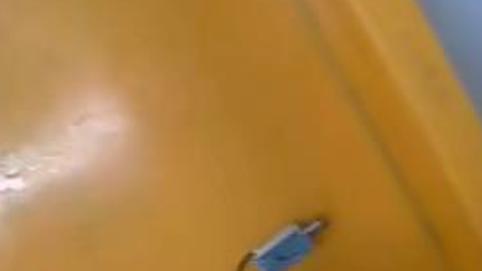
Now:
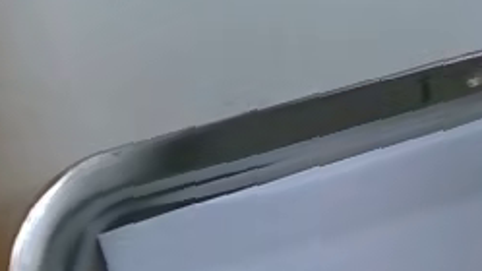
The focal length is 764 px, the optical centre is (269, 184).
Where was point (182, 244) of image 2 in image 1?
out of view
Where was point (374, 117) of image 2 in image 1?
out of view
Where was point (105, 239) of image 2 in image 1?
out of view
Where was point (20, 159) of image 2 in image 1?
out of view
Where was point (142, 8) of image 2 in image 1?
out of view
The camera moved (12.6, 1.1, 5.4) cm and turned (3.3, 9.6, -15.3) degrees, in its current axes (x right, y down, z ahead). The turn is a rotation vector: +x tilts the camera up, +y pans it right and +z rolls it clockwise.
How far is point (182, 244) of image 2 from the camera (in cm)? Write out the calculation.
Match in image 1: out of view, so can't triangulate
Depth by eye ≈ 24.5 cm
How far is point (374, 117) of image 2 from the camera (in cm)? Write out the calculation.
Match in image 1: out of view, so can't triangulate
Depth by eye ≈ 22.3 cm
